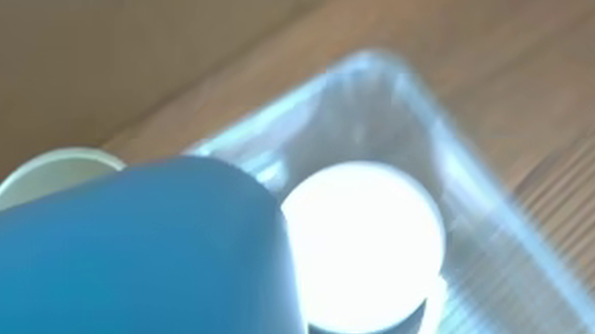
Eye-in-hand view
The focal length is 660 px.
Distance of the point at [496, 306] from the lens? Report lengths in millimeters. Just the number.
495
What's the depth of the point at [459, 115] in this frame? Report lengths in millimeters. Just the number.
577
please estimate depth for the point at [39, 192]
Report lengths in millimeters. Just the number.
362
Estimate depth: the point at [106, 145]. Report lengths in millimeters. Just the number.
610
Determine whether the point at [375, 324] is positioned at a distance of less than 200 mm from the camera. Yes or no?
no
How far off is the point at [485, 241] from whoever took this picture? Report lengths in millimeters. Just the number.
422
Is the point at [131, 153] in excess of 500 mm from the lens? Yes or no?
yes
